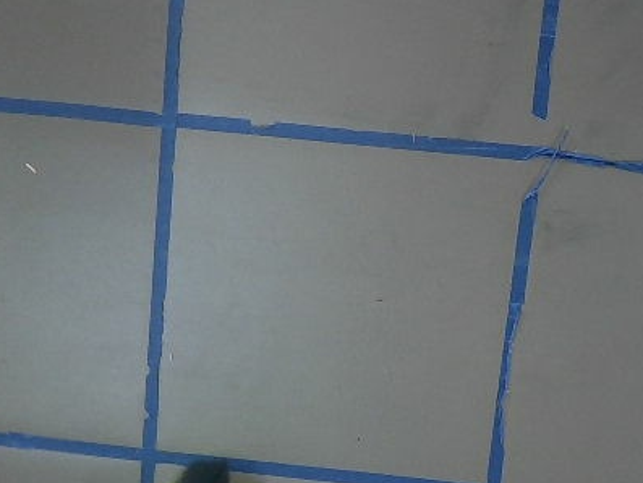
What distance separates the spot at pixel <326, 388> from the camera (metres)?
0.531

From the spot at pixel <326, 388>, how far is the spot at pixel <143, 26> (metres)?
0.273

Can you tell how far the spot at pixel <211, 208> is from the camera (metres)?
0.519

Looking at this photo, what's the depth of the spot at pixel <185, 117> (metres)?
0.510

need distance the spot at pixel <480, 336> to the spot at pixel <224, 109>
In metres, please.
0.230

